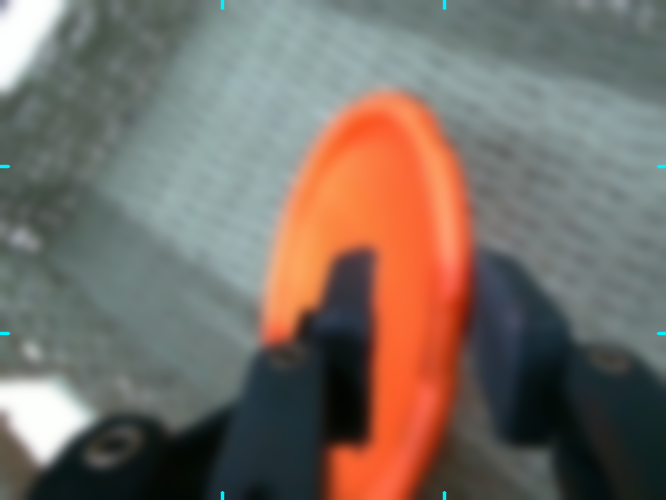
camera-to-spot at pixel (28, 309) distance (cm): 24
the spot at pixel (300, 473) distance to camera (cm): 5
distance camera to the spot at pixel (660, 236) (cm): 17
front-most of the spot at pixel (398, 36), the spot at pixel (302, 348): spot at pixel (302, 348)
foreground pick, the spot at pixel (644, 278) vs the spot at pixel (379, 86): spot at pixel (644, 278)
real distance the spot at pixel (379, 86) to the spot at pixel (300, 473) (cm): 22
